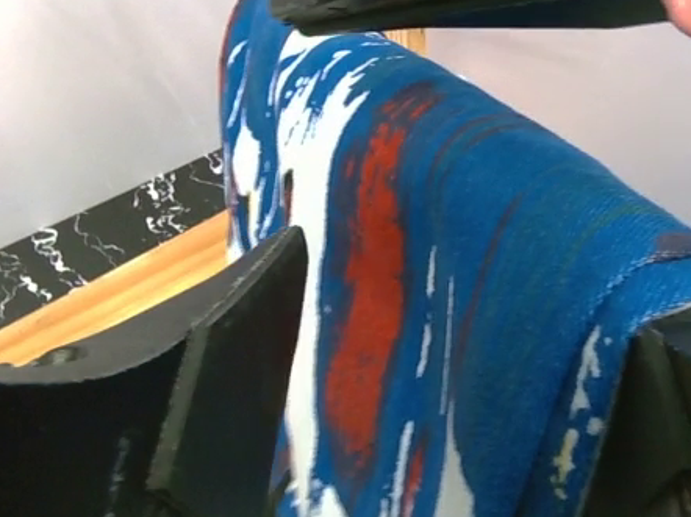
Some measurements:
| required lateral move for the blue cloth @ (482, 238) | Right. |
